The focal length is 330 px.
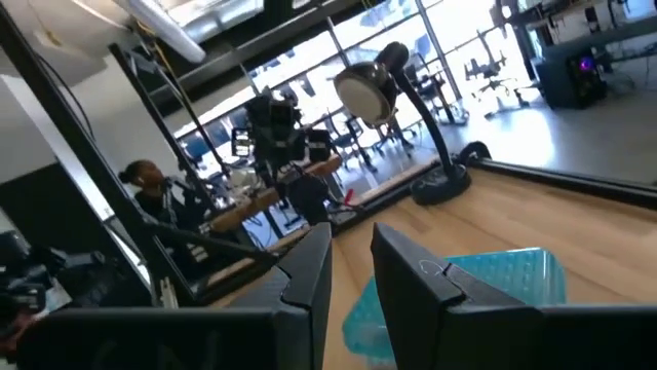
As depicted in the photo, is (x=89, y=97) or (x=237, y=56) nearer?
(x=89, y=97)

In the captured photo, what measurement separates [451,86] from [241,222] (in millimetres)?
3801

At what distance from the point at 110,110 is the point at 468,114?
4381 millimetres

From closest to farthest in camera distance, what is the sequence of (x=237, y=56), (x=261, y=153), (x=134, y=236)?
(x=261, y=153)
(x=134, y=236)
(x=237, y=56)

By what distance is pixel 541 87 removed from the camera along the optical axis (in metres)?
3.315

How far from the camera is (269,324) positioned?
0.108ft

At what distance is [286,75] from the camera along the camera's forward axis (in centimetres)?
432.8

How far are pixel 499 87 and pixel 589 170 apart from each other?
2.508 m

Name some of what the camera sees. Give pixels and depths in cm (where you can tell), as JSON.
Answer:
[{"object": "person", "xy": [139, 180]}, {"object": "lamp", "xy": [371, 93], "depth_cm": 59.5}, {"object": "box", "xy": [493, 278]}]

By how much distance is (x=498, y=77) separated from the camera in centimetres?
422.3

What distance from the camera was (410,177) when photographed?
854 mm

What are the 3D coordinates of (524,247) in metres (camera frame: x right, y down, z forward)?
(0.260, 0.081, 0.435)

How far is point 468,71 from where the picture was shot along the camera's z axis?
4380 millimetres

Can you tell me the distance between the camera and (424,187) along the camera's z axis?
2.353 ft

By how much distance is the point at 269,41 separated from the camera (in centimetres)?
424.1

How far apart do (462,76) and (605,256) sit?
15.067 ft

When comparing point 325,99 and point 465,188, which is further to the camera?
point 325,99

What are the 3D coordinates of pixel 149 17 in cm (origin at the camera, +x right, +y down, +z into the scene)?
(-153.6, -144.9, 284.7)
